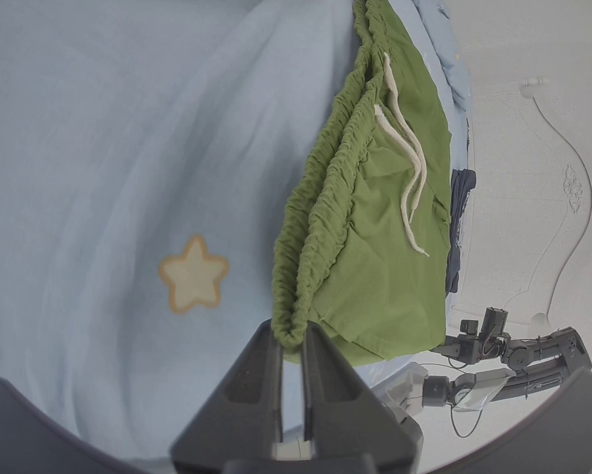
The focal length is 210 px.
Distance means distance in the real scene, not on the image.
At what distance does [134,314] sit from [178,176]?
0.214ft

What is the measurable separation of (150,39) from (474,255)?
45.13 inches

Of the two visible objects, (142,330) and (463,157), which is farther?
(463,157)

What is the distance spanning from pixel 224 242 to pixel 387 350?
0.560 feet

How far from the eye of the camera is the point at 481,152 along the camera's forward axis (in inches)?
32.51

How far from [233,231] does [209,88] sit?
0.239ft

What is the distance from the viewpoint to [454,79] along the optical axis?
532 mm

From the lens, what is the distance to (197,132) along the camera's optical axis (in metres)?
0.083

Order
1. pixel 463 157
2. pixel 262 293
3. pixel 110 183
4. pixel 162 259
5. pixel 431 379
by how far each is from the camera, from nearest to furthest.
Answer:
pixel 110 183, pixel 162 259, pixel 262 293, pixel 431 379, pixel 463 157

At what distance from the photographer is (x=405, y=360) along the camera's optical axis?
462 mm

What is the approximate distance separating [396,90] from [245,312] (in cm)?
20.9

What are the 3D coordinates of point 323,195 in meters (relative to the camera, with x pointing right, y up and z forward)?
(0.013, 0.020, 0.101)

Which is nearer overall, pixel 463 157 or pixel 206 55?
pixel 206 55

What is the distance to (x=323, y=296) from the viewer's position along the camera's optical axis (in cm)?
11.1

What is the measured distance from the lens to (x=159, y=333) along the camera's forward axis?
8.6cm

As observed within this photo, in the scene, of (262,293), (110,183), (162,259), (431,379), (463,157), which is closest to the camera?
(110,183)

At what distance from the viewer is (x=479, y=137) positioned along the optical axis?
32.99 inches

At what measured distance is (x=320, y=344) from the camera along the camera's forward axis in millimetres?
75

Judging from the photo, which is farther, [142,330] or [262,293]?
[262,293]

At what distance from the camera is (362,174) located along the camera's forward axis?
13.2 cm

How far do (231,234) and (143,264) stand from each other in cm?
4.4

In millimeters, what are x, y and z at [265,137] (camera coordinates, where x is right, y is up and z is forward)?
(-17, 55, 108)

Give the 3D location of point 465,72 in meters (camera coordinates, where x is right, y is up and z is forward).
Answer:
(0.704, 0.640, 0.551)
